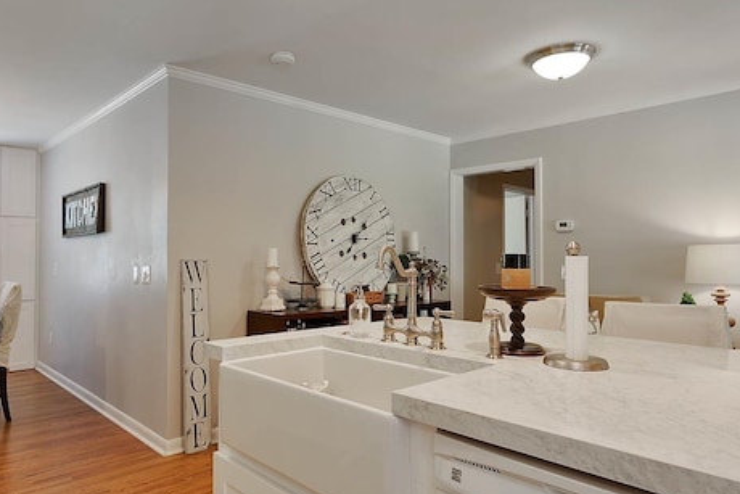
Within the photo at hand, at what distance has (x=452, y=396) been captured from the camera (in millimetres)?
1066

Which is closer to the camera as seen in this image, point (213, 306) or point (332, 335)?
point (332, 335)

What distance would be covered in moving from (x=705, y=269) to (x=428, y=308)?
6.54 feet

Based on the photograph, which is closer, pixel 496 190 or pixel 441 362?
pixel 441 362

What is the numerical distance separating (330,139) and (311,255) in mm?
975

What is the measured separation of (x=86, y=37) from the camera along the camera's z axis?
8.68 feet

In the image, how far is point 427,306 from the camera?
449 cm

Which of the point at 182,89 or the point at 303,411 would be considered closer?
the point at 303,411

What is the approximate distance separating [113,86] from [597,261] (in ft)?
13.0

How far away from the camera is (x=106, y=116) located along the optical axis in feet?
12.7

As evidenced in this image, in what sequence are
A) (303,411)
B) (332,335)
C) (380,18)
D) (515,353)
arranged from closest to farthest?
(303,411), (515,353), (332,335), (380,18)

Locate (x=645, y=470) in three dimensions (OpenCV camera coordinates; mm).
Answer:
(397, 324, 760)

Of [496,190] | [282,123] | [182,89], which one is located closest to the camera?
[182,89]

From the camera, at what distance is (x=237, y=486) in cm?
151

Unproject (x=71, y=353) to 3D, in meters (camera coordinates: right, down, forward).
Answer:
(-2.71, 0.96, 4.36)

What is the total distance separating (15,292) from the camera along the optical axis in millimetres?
3585

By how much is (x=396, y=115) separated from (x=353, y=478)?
360 cm

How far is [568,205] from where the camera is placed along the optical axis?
176 inches

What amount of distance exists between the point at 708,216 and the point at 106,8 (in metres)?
4.04

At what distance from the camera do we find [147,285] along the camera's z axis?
327 centimetres

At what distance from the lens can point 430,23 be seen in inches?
103

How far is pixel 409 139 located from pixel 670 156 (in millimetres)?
2084

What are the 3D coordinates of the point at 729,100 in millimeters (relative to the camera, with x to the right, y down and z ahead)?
(2464, -1008, 3701)
